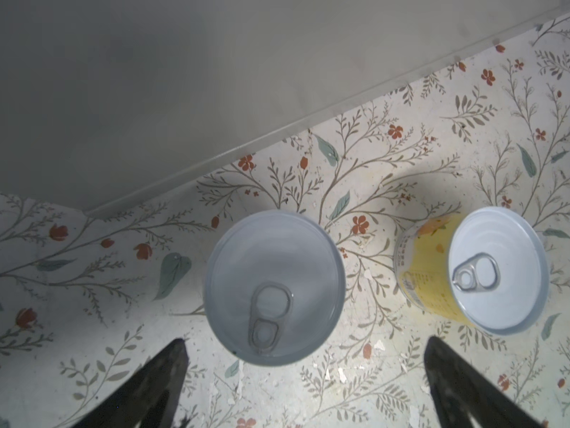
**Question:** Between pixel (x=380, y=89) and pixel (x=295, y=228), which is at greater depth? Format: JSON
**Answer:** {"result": "pixel (x=380, y=89)"}

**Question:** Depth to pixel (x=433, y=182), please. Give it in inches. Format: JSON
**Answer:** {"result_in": 8.3}

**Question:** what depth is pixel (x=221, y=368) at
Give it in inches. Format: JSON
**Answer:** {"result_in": 6.9}

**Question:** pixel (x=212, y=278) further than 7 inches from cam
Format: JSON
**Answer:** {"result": false}

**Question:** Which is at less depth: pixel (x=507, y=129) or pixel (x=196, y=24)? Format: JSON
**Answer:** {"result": "pixel (x=196, y=24)"}

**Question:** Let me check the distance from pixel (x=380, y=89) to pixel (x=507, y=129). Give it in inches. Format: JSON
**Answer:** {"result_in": 5.8}

